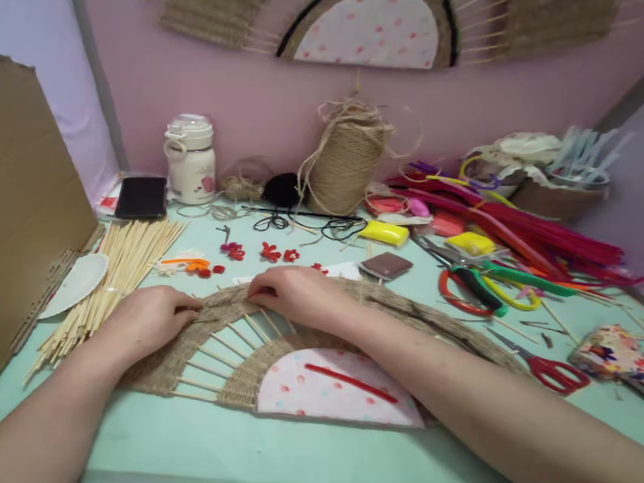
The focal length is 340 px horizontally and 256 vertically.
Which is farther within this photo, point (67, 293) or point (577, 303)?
point (577, 303)

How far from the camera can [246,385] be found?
0.31 metres

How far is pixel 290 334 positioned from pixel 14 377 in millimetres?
289

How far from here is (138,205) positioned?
71.9 cm

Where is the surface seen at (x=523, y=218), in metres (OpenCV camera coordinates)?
(0.276, -0.038, 0.604)

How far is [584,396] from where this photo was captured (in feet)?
1.33

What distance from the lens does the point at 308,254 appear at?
519 millimetres

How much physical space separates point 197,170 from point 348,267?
0.32m

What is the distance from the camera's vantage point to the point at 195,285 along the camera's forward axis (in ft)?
1.39

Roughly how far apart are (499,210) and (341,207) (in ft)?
0.73

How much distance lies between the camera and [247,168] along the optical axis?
63.7cm

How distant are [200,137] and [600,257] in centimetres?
59.5

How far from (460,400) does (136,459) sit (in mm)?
264

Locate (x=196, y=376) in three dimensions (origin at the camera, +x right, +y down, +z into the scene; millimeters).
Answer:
(-120, 178, 308)

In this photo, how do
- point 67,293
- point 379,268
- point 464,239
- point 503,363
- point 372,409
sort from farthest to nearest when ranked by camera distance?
point 464,239
point 379,268
point 503,363
point 67,293
point 372,409

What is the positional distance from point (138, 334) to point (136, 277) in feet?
0.58

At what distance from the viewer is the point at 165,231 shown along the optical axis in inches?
19.85

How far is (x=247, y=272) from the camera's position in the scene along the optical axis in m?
0.47

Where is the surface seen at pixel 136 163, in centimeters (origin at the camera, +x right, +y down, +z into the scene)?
(-34.9, -20.3, 61.0)

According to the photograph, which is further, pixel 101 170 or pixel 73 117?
pixel 101 170

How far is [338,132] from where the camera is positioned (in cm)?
53.8

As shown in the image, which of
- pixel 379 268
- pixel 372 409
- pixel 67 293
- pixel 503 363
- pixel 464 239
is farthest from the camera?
pixel 464 239

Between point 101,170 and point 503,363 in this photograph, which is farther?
point 101,170
